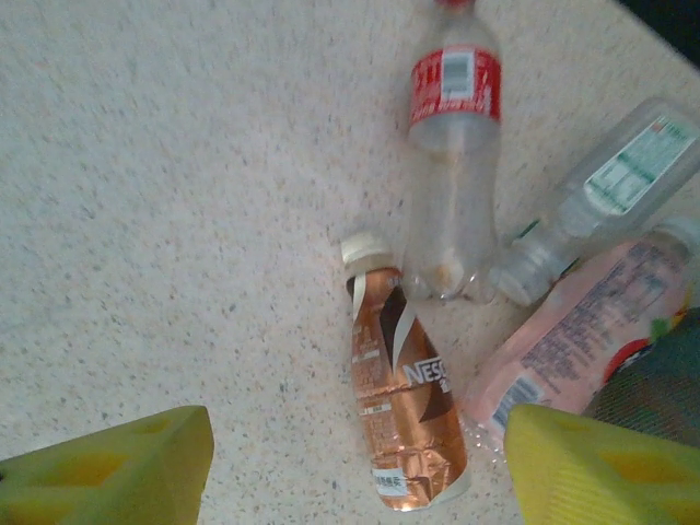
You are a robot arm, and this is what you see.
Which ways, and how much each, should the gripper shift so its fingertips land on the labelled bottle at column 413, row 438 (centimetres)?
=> 3.2 to the right, 11.4 down, 9.9 forward
